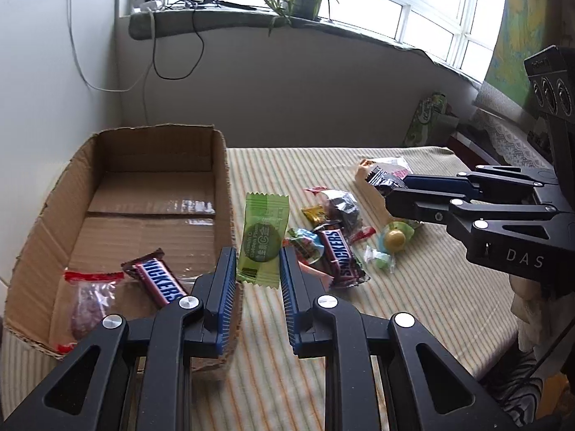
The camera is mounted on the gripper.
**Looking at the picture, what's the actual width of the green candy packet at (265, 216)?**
~2.0 cm.

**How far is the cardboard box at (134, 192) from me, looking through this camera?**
~28.0 cm.

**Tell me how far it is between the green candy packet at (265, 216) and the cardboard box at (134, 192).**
~21.6 cm.

